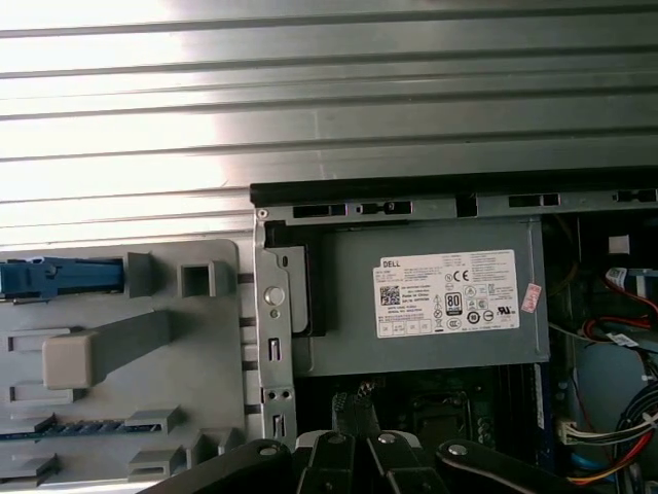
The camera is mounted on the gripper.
So how far away from us is pixel 623,189 in this picture? Measure in cm.
Answer:
21.0 centimetres
Estimate depth: pixel 240,384. Measure in cm.
Answer:
36.4 centimetres
Depth of pixel 436,122 from the viewer? Measure in cm.
Answer:
37.7 centimetres
Could you estimate how far pixel 36,250 is from the camera? Measure in cm.
Answer:
36.5 centimetres
Can you tell how far pixel 281,23 is from the camera? Measure in cm.
Answer:
37.7 centimetres
Given 70 centimetres, is pixel 44,430 nearer the camera than that? Yes or no?
Answer:
yes
Calculate the distance from pixel 623,189 to pixel 281,23. Measure in cm.
Answer:
31.6 centimetres
More than 16 centimetres between the camera and pixel 535,138? Yes or no?
Answer:
yes
